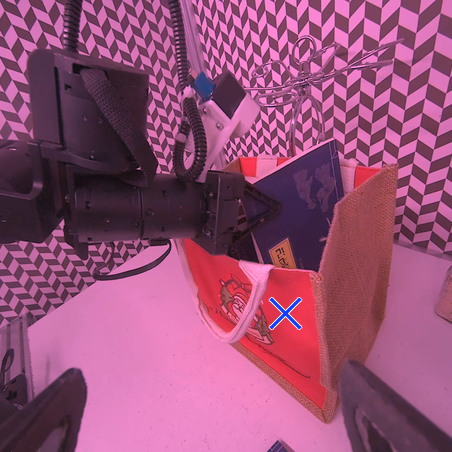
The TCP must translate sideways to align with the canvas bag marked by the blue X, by 9 centimetres to the right.
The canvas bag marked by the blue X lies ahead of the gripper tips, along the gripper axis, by 13 centimetres.
